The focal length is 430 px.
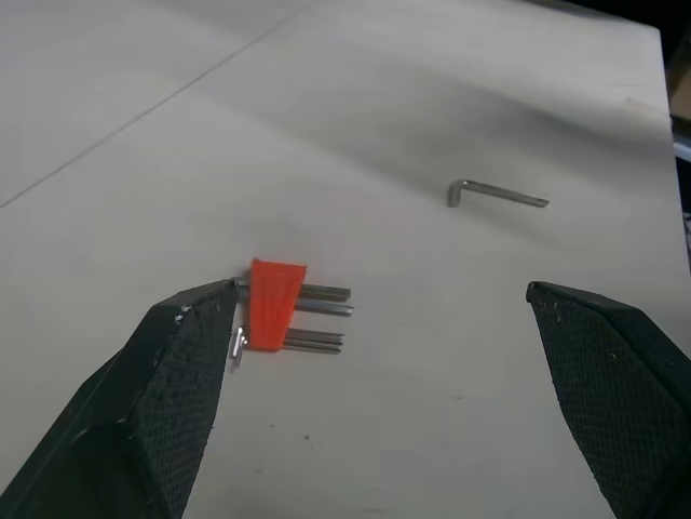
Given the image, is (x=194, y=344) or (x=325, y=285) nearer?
(x=194, y=344)

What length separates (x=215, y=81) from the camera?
1.088 ft

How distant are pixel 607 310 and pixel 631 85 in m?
0.498

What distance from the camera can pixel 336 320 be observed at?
208mm

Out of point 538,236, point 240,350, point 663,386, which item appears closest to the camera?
point 663,386

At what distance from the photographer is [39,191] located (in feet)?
0.771

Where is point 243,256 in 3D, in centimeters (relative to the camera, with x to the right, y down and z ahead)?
(-5.4, -0.3, 22.5)

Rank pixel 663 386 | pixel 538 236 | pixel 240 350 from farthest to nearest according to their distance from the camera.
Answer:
pixel 538 236
pixel 240 350
pixel 663 386

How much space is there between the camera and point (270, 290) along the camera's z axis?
0.692ft

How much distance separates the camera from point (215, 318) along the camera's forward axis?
0.086 m

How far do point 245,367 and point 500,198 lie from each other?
0.643 ft

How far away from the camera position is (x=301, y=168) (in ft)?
0.909

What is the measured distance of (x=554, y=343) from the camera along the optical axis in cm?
9.1

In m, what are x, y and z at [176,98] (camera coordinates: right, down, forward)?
(-0.124, -0.120, 0.310)

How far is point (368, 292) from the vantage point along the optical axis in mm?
221

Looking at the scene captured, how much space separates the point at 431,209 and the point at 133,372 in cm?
22.7

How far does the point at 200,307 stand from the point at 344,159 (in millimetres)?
226

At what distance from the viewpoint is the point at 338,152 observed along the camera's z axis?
0.958ft

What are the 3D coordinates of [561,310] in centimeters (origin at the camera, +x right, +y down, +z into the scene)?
(4.5, 1.0, 8.8)

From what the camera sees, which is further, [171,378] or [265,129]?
[265,129]

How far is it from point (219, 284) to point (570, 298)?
0.242ft

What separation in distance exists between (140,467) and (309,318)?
0.150 m

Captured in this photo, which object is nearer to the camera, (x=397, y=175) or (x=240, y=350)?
(x=240, y=350)
